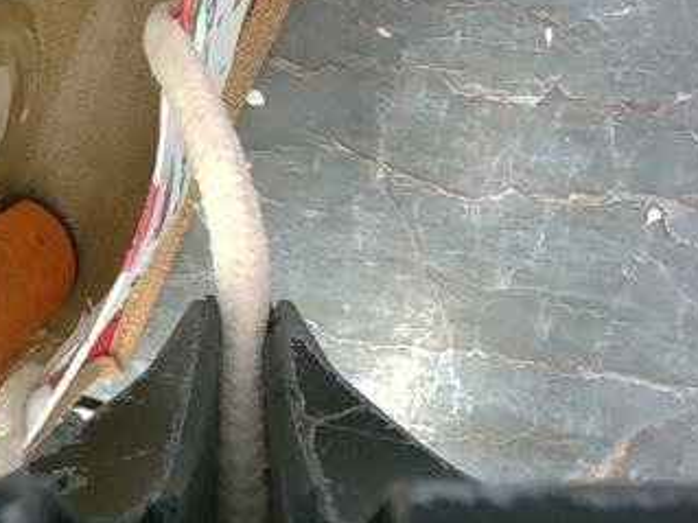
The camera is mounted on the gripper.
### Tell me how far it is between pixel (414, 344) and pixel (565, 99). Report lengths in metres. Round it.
Approx. 0.11 m.

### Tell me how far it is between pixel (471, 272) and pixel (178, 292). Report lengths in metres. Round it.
Approx. 0.12 m.

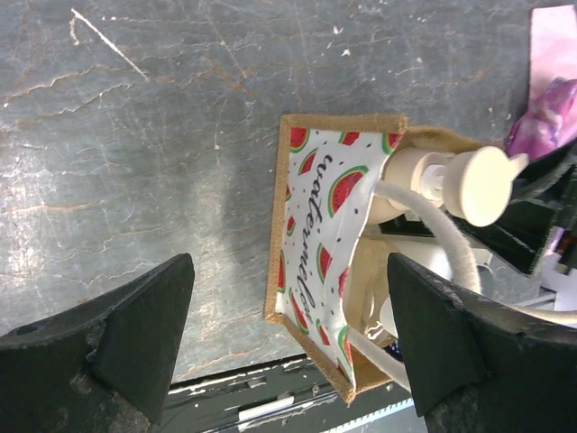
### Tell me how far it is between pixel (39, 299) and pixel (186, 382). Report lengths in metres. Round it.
Approx. 0.16 m.

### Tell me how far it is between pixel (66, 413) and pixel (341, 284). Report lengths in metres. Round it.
Approx. 0.19 m.

